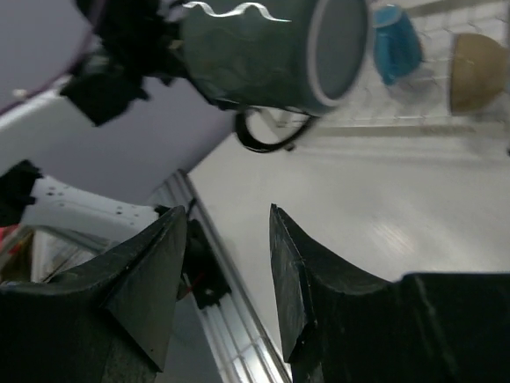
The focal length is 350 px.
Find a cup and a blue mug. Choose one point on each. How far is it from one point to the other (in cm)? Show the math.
Cup: pixel (479, 57), depth: about 44.0 cm
Blue mug: pixel (399, 53), depth: about 55.6 cm
Difference across the image: about 6.7 cm
Depth difference = 55.6 - 44.0 = 11.6 cm
Straight-line distance = sqrt(difference across the image^2 + depth difference^2) = sqrt(6.7^2 + 11.6^2) = 13.4 cm
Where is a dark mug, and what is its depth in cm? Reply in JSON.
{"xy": [276, 34], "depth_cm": 18.6}
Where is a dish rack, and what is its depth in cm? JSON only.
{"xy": [411, 109], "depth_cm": 61.0}
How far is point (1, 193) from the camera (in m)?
0.453
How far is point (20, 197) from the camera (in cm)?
47.3
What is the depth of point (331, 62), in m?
0.200
